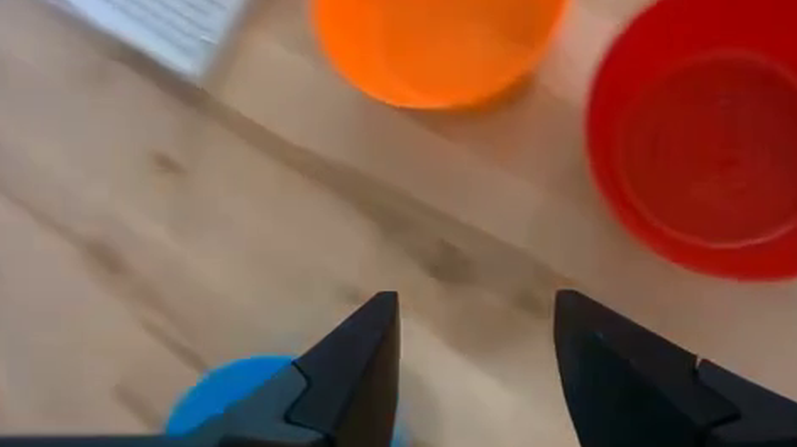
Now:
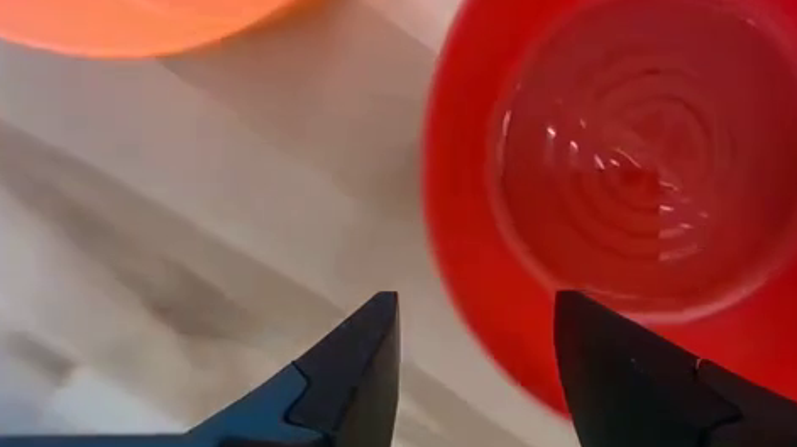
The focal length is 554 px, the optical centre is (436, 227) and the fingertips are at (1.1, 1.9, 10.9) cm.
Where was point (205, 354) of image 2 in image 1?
[456, 294]
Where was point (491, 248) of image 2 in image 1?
[628, 203]
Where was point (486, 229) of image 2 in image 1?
[624, 195]
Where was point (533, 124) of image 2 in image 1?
[648, 139]
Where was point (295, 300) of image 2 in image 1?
[509, 257]
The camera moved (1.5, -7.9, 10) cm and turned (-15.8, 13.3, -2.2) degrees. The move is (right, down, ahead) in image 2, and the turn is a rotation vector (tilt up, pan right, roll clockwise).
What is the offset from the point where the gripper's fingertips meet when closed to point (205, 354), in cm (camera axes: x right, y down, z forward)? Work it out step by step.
Match in image 1: (456, 294)
Lens distortion: small
With the camera's turn undone = (456, 294) rotated by (15.8, -13.3, 2.2) degrees = (325, 138)
Parallax in y = 138 - 354 = -216 px
Pixels from centre = 138 - 227 = -89 px
Depth = (focal length * move down - pixels from centre * move ahead) / parallax = (554 * (-7.9) - (-89) * 10) / (-216) = (-4376.6 - (-890)) / (-216) = -3486.6 / (-216) = 16.1 cm
Right of the camera = (x - centre x) * depth / focal length = (205 - 436) * 16.1 / 554 = -6.7 cm
Down from the camera = (y - centre y) * depth / focal length = (354 - 227) * 16.1 / 554 = 3.7 cm
Offset = (right, down, depth) - fingertips = (-6.7, 3.7, 16.1) - (1.1, 1.9, 10.9) = (-7.8, 1.8, 5.2) cm
Would closing now pinch that exact spot? no
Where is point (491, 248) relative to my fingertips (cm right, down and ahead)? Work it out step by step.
Match in image 1: (628, 203)
Lens distortion: small
With the camera's turn undone = (628, 203) rotated by (15.8, -13.3, 2.2) degrees = (501, 54)
Parallax in y = 54 - 248 = -194 px
Pixels from centre = 54 - 227 = -173 px
Depth = (focal length * move down - pixels from centre * move ahead) / parallax = (554 * (-7.9) - (-173) * 10) / (-194) = (-4376.6 - (-1730)) / (-194) = -2646.6 / (-194) = 13.6 cm
Right of the camera = (x - centre x) * depth / focal length = (491 - 436) * 13.6 / 554 = 1.4 cm
Down from the camera = (y - centre y) * depth / focal length = (248 - 227) * 13.6 / 554 = 0.5 cm
Offset = (right, down, depth) - fingertips = (1.4, 0.5, 13.6) - (1.1, 1.9, 10.9) = (0.3, -1.4, 2.7) cm
Would closing now pinch that exact spot? no
